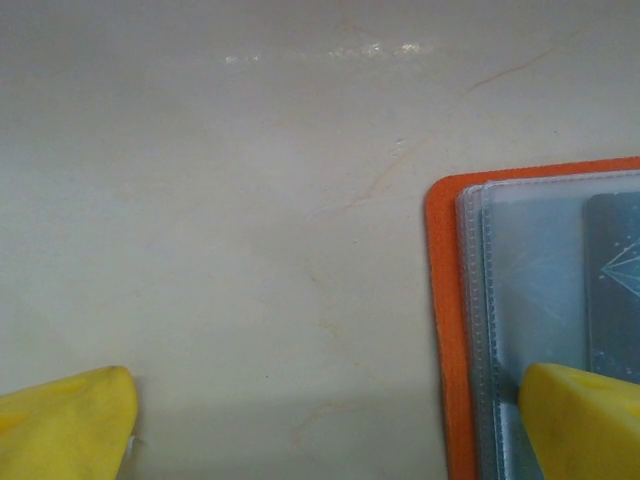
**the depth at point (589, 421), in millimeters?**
About 71 millimeters

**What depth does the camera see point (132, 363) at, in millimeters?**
About 98 millimeters

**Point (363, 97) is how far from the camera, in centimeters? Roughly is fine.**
About 10 centimeters

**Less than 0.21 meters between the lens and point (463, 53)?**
Yep

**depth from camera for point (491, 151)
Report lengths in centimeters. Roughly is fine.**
About 10 centimeters

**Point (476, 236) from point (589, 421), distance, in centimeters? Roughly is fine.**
About 5 centimeters

